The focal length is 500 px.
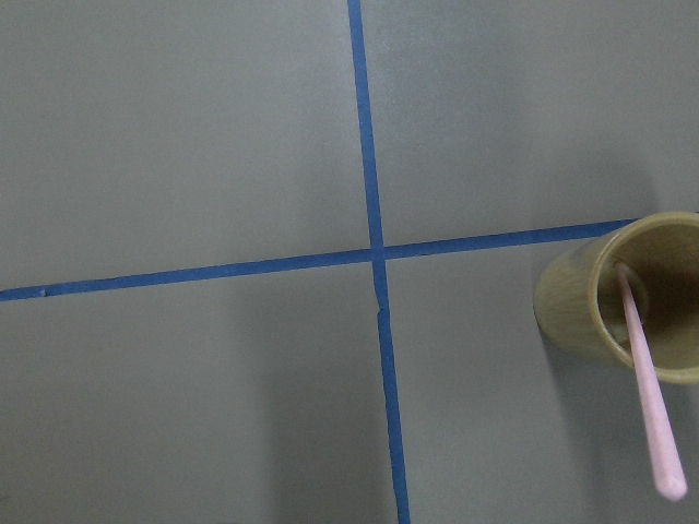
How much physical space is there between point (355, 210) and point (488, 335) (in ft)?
0.457

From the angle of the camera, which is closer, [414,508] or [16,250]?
[414,508]

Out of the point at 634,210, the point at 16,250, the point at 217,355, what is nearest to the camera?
the point at 634,210

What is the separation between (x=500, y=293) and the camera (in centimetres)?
37.7

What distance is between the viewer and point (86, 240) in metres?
0.428

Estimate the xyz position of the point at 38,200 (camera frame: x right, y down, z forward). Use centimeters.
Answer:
(-27.1, -5.2, 43.7)

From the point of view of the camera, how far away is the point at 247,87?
0.418 metres

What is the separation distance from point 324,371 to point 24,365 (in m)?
0.259

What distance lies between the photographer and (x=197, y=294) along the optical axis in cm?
41.0

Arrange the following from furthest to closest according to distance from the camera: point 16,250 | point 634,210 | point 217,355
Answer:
1. point 16,250
2. point 217,355
3. point 634,210

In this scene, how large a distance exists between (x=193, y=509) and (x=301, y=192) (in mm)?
264

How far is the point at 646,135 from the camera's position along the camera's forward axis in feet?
1.219

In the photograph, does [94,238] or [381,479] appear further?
[94,238]

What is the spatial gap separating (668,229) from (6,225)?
1.636 ft

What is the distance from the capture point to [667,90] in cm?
37.2

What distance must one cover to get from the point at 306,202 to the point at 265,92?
0.325 ft

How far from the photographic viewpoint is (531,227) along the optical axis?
0.378 m

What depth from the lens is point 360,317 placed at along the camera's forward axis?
15.36 inches

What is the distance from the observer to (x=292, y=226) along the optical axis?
40.4 centimetres

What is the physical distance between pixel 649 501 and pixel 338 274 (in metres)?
0.273

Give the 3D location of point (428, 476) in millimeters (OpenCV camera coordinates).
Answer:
(58, 160, 373)

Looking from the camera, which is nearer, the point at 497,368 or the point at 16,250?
the point at 497,368

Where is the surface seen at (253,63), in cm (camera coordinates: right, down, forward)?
(-8.0, -16.3, 41.9)
